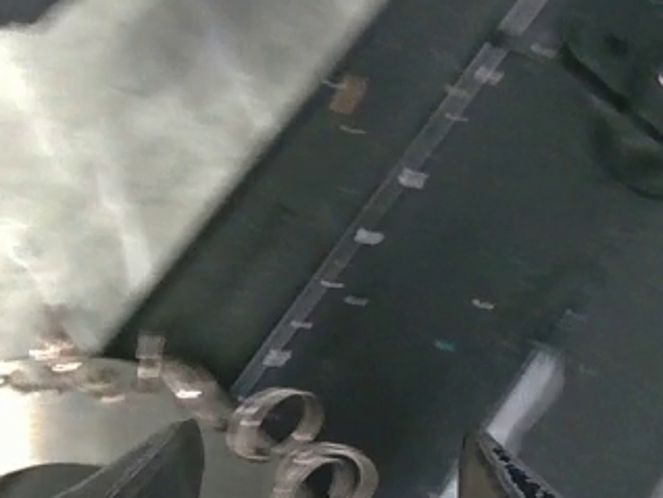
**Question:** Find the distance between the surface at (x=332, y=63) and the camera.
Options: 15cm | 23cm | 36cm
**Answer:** 23cm

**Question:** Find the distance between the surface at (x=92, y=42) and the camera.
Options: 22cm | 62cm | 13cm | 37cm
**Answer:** 22cm

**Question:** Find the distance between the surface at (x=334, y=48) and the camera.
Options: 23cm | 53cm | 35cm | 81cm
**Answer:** 23cm

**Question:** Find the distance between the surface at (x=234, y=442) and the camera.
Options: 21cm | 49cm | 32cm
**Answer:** 21cm

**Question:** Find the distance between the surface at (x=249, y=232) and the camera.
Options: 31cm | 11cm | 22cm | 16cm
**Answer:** 22cm

